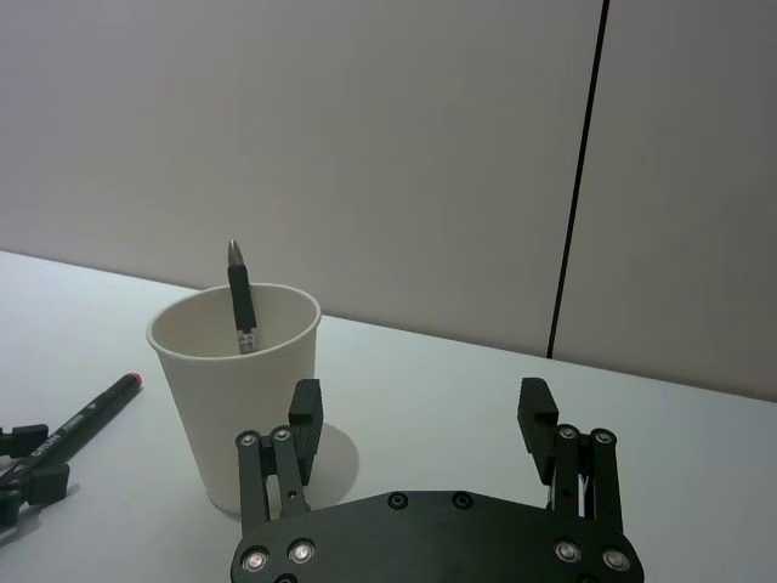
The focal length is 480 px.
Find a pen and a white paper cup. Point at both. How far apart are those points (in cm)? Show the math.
Pen: at (236, 266), depth ≈ 28.2 cm
White paper cup: at (227, 394), depth ≈ 22.4 cm
Difference across the image ≈ 6.5 cm
Depth difference = 28.2 − 22.4 = 5.8 cm
Distance = √(difference across the image² + depth difference²) = √(6.5² + 5.8²) = 8.7 cm
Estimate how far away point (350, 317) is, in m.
0.505
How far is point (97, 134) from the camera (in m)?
0.529
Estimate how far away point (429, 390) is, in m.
0.389
